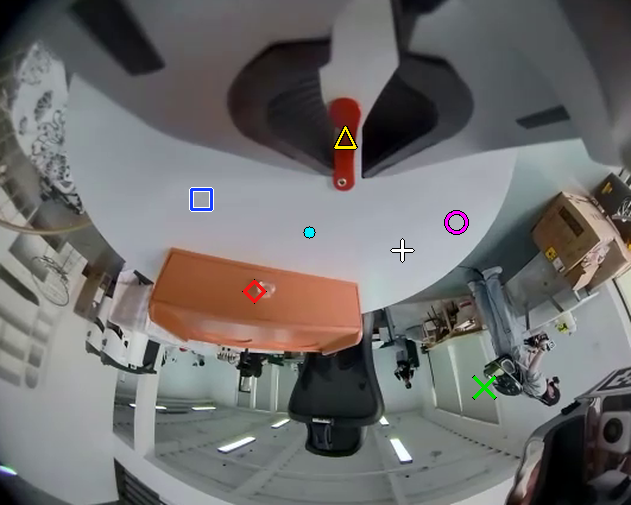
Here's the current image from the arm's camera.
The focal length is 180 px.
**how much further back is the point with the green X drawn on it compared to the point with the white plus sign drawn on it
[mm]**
Looks like 1872 mm.

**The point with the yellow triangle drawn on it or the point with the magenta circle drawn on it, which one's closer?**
Looks like the point with the yellow triangle drawn on it.

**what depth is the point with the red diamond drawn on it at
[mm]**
Depth: 189 mm.

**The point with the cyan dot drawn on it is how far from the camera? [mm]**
I'd say 166 mm.

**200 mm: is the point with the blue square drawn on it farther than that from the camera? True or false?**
false

